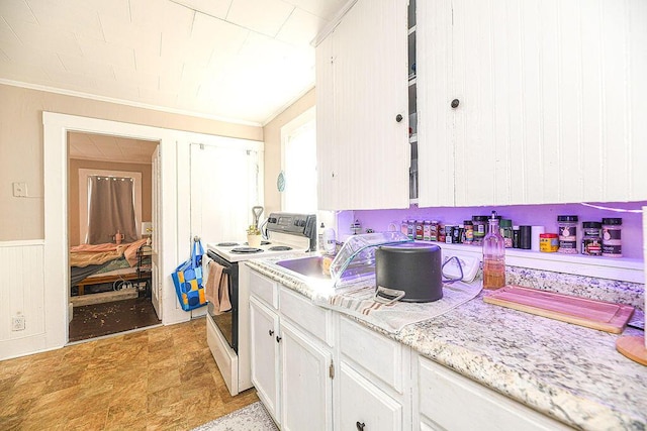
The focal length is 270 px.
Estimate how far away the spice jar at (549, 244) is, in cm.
97.7
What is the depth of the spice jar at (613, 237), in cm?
84.8
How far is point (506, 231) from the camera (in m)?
1.09
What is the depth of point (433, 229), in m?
1.37
